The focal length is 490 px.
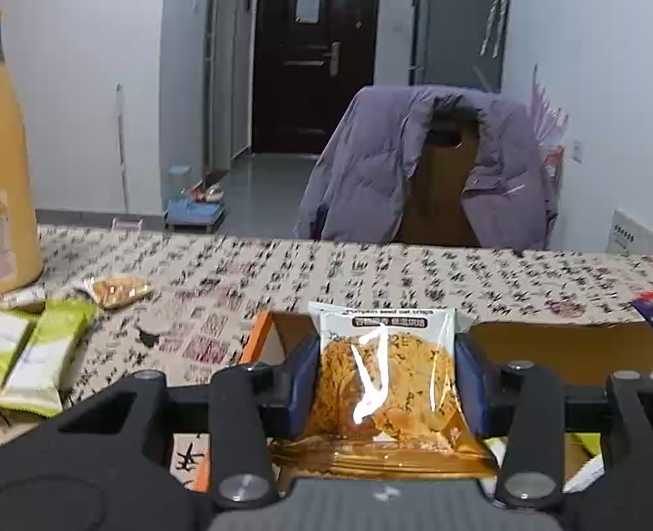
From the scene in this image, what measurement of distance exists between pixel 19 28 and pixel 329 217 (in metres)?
2.559

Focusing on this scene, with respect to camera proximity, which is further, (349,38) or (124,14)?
(349,38)

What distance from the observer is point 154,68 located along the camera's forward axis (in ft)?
7.879

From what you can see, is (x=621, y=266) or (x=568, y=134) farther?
(x=568, y=134)

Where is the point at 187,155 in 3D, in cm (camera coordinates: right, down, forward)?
(-93.1, -70.6, 309.1)

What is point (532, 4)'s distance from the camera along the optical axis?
7.012 ft

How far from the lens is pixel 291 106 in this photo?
455.9 centimetres

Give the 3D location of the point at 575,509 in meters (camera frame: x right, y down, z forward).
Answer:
(0.031, 0.033, 0.053)

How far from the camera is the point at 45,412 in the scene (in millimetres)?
299

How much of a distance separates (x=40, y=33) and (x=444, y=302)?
9.615ft

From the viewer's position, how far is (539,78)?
2.122 metres

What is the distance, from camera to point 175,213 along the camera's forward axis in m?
2.705

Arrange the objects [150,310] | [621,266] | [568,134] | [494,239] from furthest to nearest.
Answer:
[568,134]
[494,239]
[621,266]
[150,310]

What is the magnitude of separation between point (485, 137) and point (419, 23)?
6.553ft

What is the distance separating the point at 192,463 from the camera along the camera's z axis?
0.287 m

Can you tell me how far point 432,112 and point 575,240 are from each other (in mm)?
1018

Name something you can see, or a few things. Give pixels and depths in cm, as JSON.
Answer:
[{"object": "open orange cardboard box", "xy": [563, 346], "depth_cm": 32.5}, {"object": "purple jacket", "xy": [375, 165], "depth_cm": 112.0}]

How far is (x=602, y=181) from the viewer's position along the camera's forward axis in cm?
151.4
